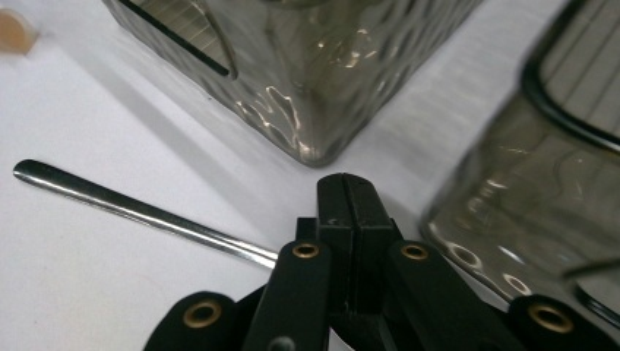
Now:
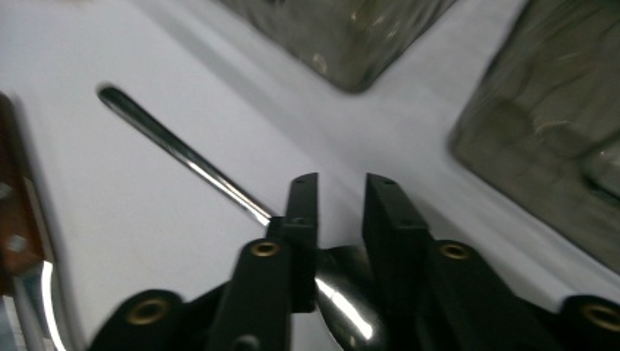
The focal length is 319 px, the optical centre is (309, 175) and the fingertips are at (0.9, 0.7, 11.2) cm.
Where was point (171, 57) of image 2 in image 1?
[114, 126]
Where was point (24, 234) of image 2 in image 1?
out of view
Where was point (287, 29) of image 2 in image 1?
[243, 102]
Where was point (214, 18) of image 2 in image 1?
[164, 81]
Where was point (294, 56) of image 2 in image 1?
[253, 127]
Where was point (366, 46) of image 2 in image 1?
[329, 124]
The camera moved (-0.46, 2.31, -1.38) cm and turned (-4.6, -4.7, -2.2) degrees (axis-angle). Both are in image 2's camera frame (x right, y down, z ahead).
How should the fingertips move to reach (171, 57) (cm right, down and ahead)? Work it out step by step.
Match in image 1: (114, 126)
Lens distortion: small
Without the rotation = (114, 126) rotated by (4.6, 4.7, 2.2) degrees = (148, 95)
Shift in y = 95 - 57 = 38 px
Pixels from centre = 95 - 175 = -80 px
Depth = (focal length * move down - pixels from centre * move ahead) / shift = (319 * 2.31 - (-80) * (-1.38)) / 38 = (736.89 - 110.4) / 38 = 626.49 / 38 = 16.5 cm
Right of the camera = (x - centre x) * depth / focal length = (171 - 309) * 16.5 / 319 = -7.1 cm
Down from the camera = (y - centre y) * depth / focal length = (57 - 175) * 16.5 / 319 = -6.1 cm
Offset = (right, down, depth) - fingertips = (-7.1, -6.1, 16.5) - (0.9, 0.7, 11.2) = (-8.0, -6.8, 5.3) cm
Between the fingers? no
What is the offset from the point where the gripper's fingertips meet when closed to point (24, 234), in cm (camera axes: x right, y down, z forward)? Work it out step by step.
Match in image 1: out of view, so can't triangulate
Depth by eye: about 12.3 cm
Right of the camera = (x - centre x) * depth / focal length = (24 - 309) * 12.3 / 319 = -11.0 cm
Down from the camera = (y - centre y) * depth / focal length = (234 - 175) * 12.3 / 319 = 2.3 cm
Offset = (right, down, depth) - fingertips = (-11.0, 2.3, 12.3) - (0.9, 0.7, 11.2) = (-11.9, 1.6, 1.1) cm
Between the fingers? no
